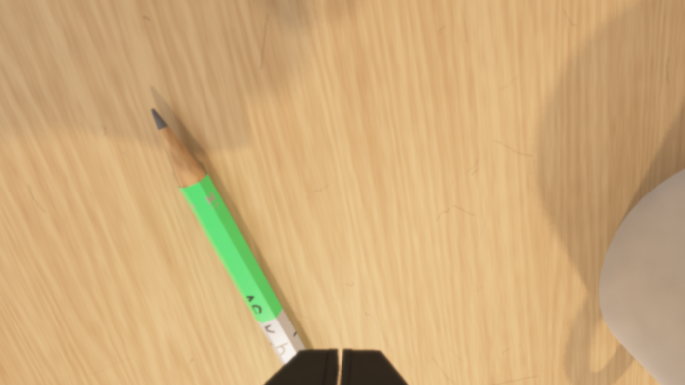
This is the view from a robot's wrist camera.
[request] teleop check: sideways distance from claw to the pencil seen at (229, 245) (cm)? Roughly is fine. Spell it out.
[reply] Four centimetres to the left.
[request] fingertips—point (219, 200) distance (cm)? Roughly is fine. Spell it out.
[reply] Seven centimetres.
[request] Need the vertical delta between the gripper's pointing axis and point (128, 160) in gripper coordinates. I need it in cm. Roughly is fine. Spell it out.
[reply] Two centimetres up.
